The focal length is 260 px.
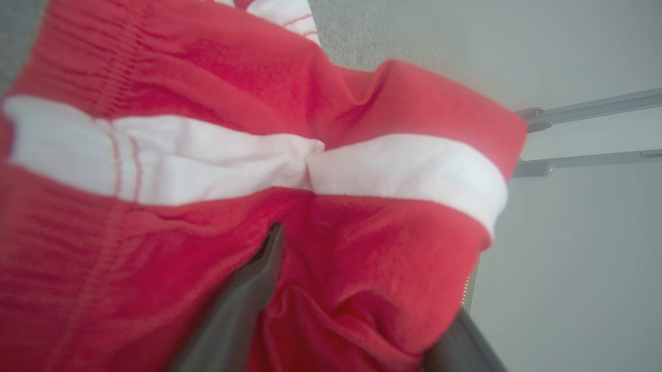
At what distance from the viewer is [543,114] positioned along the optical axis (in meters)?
0.632

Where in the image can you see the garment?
(207, 77)

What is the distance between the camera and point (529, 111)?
2.217 feet

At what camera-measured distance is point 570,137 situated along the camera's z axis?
59.3cm
